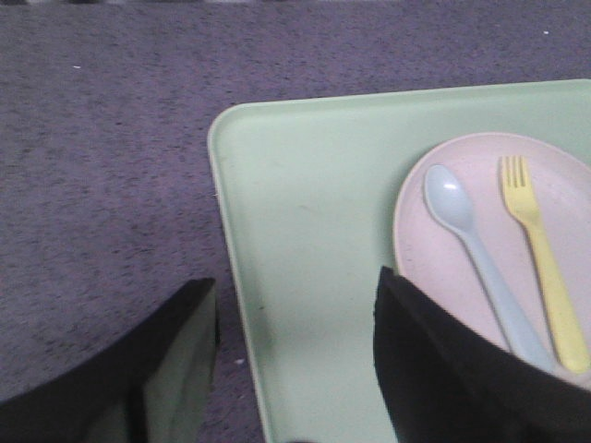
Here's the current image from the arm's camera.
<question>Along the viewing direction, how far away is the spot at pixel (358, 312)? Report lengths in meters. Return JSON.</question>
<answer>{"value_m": 0.301}</answer>
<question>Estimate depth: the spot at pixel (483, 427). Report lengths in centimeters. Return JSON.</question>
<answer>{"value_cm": 6.8}</answer>
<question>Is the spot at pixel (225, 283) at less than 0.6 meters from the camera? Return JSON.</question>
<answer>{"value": true}</answer>
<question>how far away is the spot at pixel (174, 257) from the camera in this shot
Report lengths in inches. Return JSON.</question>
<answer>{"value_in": 11.6}</answer>
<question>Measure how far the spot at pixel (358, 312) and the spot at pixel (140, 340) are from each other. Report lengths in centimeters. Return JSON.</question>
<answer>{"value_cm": 23.3}</answer>
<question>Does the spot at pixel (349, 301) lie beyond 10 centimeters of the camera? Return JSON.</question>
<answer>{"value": true}</answer>
